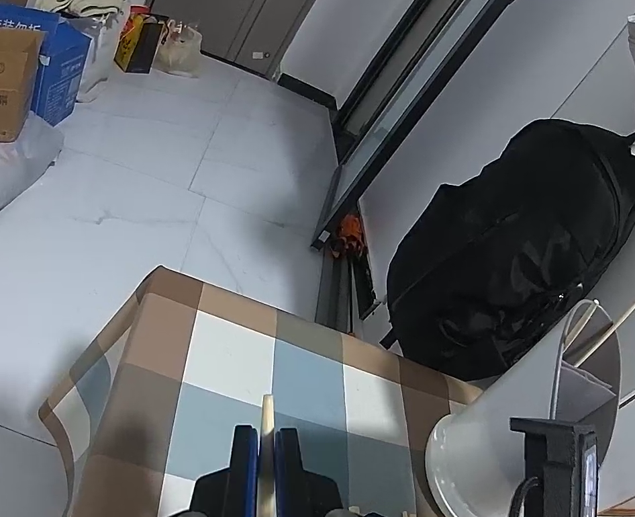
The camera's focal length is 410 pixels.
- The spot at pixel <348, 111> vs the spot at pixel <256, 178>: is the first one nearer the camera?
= no
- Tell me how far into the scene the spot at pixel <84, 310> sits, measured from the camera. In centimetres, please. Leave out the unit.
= 68.3
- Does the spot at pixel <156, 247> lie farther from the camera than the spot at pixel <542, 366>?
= yes
